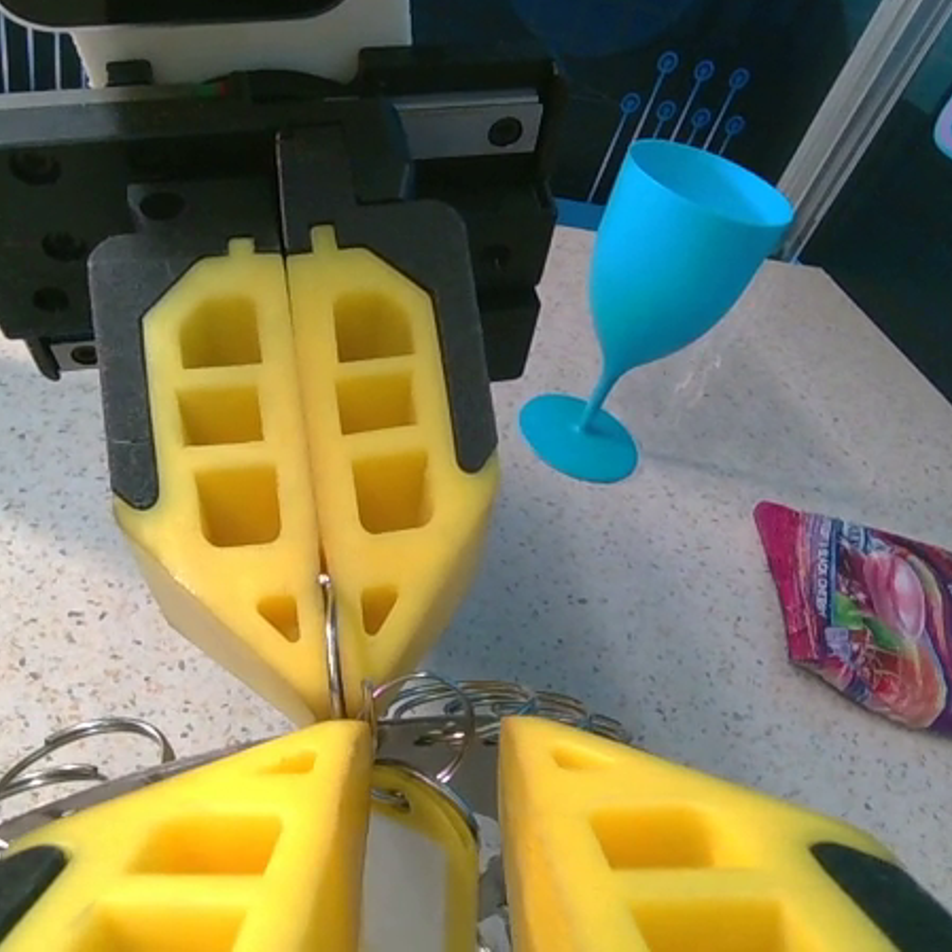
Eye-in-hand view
If the picture were gradually cropped from its right side, which of the candy packet at pixel (917, 628) or the blue goblet would survive longer? -> the blue goblet
Suppose the image is a map with north at the bottom. Is the blue goblet north of the yellow tag at pixel (422, 847)? -> no
Which side of the blue goblet is its near side to the gripper, left or right, as the camera sees it? -> left
An arrow drawn on the photo from the yellow tag at pixel (422, 847) to the candy packet at pixel (917, 628) points which way horizontally, right or left? -> right
